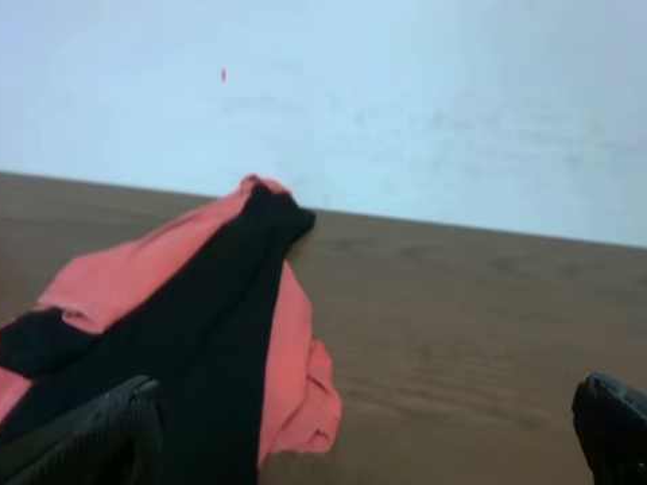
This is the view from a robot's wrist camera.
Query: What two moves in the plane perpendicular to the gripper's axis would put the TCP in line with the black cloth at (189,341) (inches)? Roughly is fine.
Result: The gripper should go 5 in to the left and 5 in down.
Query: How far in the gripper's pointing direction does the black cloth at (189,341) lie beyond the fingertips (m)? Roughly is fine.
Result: Something like 0.18 m.
